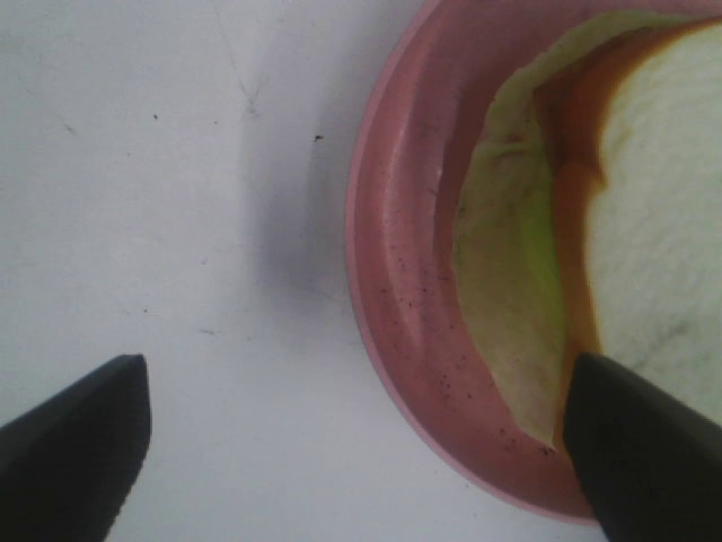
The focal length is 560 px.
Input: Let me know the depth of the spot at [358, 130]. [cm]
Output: It's 20.2 cm away.
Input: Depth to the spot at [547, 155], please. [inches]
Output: Looks like 7.0 in.
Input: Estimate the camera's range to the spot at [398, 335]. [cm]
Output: Estimated at 20.6 cm.
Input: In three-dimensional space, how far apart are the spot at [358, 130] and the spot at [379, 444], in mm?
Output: 122 mm or so.
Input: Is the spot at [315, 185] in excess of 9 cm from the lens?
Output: yes
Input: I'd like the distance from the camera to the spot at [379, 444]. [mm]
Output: Around 223 mm.
